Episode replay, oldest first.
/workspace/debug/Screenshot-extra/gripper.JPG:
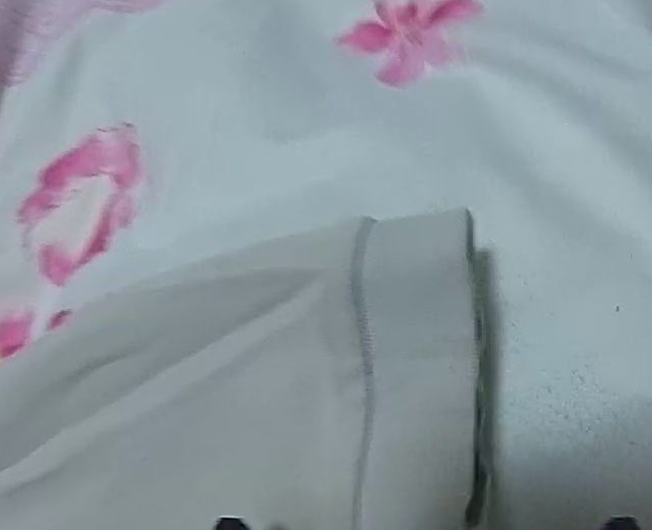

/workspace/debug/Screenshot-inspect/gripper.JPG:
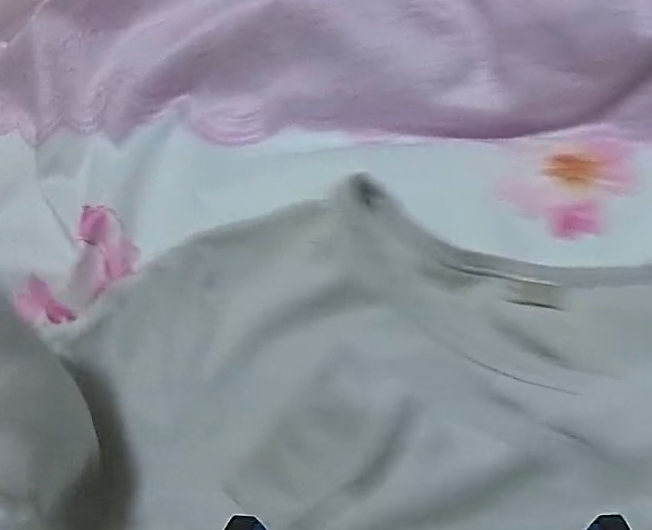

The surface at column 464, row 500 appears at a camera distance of twenty-one centimetres.
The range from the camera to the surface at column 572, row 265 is twenty-four centimetres.
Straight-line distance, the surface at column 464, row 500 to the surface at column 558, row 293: nine centimetres.
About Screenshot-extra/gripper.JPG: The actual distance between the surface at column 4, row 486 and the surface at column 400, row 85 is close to seventeen centimetres.
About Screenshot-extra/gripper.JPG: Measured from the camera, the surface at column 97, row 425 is sixteen centimetres away.
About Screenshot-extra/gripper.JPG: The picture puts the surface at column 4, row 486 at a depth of seventeen centimetres.
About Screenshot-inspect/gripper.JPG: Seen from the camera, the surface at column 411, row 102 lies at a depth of twenty-eight centimetres.
